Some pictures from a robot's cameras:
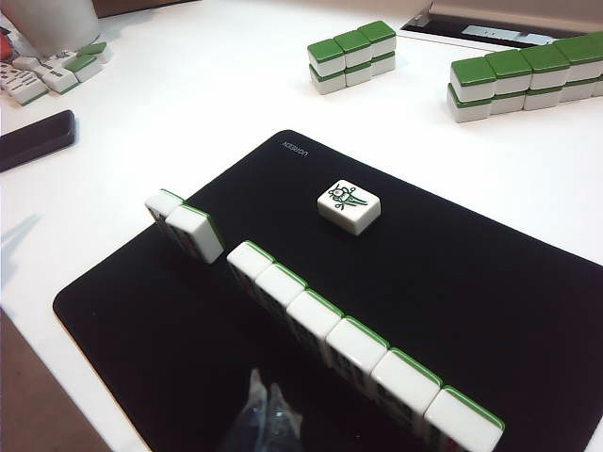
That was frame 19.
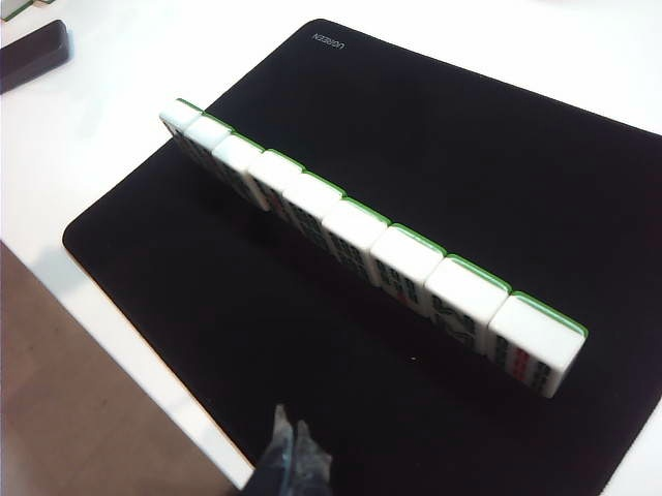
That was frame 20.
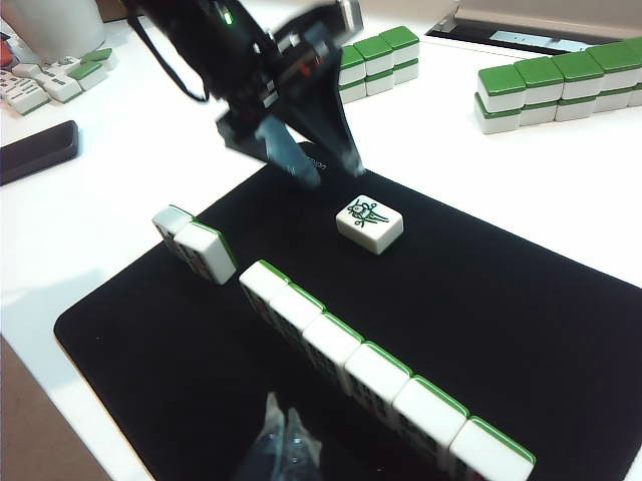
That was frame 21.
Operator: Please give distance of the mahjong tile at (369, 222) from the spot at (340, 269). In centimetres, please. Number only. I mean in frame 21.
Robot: 4.2
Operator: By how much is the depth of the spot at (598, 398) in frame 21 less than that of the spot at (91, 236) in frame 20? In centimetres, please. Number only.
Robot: 9.2
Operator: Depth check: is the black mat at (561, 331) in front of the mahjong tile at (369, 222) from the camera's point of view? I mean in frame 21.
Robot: Yes.
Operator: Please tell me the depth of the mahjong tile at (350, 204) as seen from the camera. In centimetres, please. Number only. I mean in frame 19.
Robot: 34.9
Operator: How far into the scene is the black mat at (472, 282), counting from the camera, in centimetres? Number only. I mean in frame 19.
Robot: 30.6
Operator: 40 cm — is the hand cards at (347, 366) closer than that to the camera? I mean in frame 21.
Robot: Yes.
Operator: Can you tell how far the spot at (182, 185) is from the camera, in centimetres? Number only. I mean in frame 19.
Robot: 44.8
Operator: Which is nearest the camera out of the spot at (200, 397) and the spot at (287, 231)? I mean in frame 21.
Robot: spot at (200, 397)
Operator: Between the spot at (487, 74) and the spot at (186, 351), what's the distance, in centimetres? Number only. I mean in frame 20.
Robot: 27.8
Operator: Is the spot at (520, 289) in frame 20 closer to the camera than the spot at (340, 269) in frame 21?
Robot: Yes.
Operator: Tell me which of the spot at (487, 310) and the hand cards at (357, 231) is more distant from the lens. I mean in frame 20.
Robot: hand cards at (357, 231)
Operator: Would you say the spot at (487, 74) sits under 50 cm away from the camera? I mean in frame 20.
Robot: Yes.
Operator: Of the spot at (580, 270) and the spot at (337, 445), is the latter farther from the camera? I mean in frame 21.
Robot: No.
